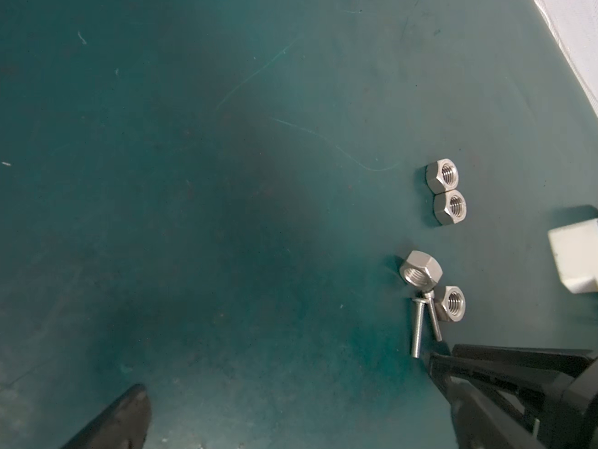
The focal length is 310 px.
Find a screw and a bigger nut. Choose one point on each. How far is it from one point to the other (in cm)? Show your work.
Screw: at (421, 303), depth ≈ 21.1 cm
Bigger nut: at (421, 271), depth ≈ 19.6 cm
Difference in the image plane ≈ 2.3 cm
Depth difference = 21.1 - 19.6 = 1.5 cm
Distance = √(difference in the image plane² + depth difference²) = √(2.3² + 1.5²) = 2.7 cm
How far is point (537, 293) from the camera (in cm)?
29.5
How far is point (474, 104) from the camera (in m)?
0.29
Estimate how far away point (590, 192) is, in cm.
39.0
